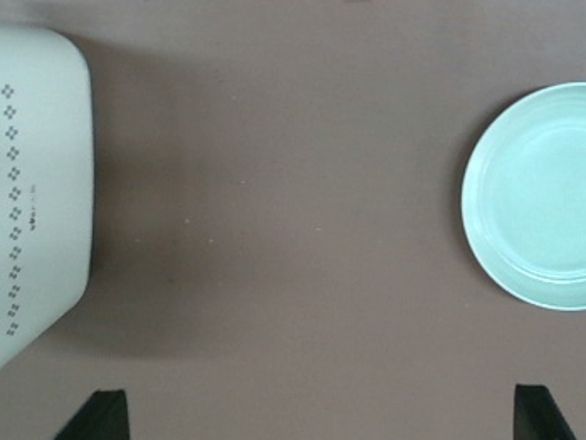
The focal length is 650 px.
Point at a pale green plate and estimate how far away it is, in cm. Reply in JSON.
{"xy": [575, 187], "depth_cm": 56.9}
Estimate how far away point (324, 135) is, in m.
0.56
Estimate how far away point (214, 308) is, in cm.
58.3
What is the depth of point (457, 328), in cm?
59.1
